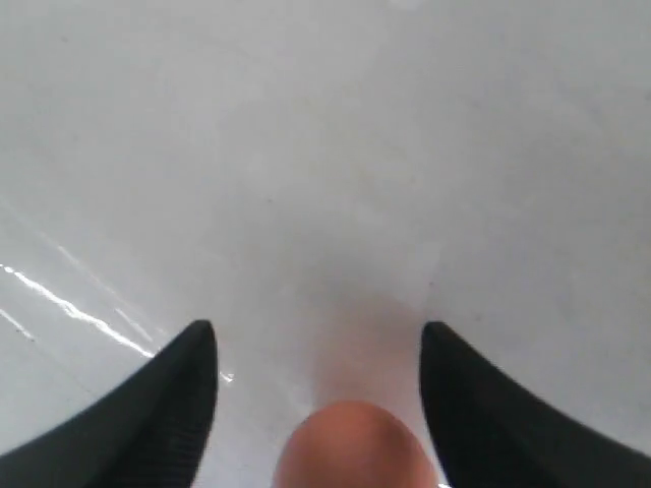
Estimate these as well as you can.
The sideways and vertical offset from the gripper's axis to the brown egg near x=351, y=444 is 0.006 m right and 0.009 m down.
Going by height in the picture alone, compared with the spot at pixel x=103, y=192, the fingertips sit lower.
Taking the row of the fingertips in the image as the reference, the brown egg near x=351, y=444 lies below it.
